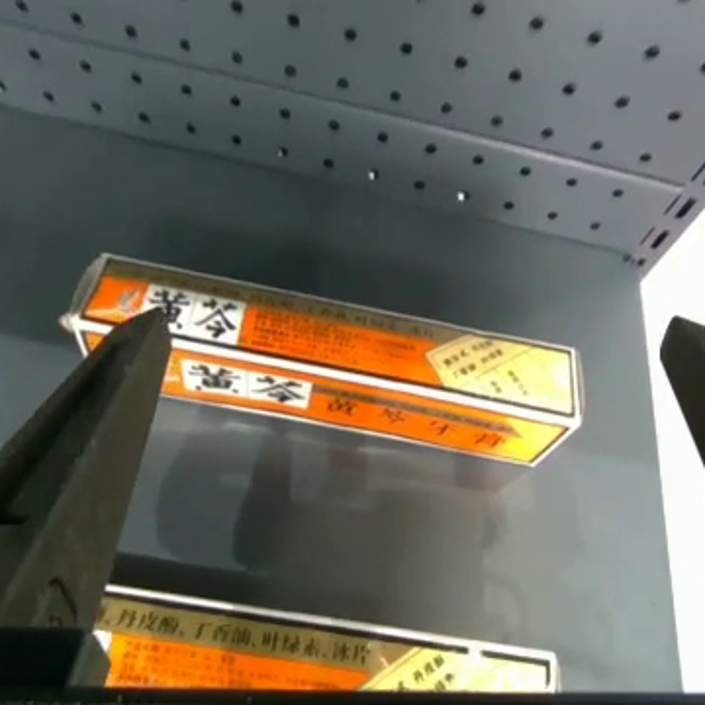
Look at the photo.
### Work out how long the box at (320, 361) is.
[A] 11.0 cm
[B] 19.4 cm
B

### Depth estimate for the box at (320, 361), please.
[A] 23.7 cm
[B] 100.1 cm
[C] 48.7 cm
A

